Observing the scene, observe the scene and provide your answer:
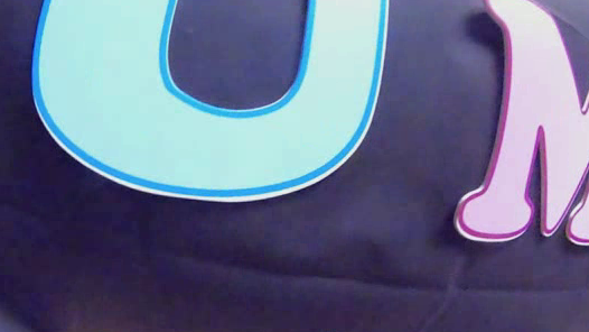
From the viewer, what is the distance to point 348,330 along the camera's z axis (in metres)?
0.442

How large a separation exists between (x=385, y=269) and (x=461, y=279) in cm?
13.5

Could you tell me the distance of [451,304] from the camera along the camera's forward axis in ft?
1.498

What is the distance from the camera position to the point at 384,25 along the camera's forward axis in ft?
1.131

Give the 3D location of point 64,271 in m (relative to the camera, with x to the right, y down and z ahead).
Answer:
(-0.279, 0.149, 0.357)

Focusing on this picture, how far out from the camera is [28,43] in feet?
0.887

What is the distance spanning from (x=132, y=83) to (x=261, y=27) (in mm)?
138

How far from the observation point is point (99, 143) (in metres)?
0.301

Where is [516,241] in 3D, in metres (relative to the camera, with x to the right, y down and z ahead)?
(0.334, 0.117, 0.445)

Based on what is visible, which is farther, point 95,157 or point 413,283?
point 413,283

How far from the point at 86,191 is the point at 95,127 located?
84mm

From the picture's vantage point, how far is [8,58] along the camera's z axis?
10.57 inches

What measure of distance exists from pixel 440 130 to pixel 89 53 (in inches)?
14.99

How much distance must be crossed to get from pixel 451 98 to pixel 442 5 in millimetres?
127

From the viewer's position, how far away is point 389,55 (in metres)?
0.357

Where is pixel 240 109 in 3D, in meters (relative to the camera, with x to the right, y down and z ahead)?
(-0.050, -0.061, 0.333)

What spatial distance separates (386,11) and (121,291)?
0.480 meters

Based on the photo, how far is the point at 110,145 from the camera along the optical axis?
0.996 feet

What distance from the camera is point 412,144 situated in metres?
0.380
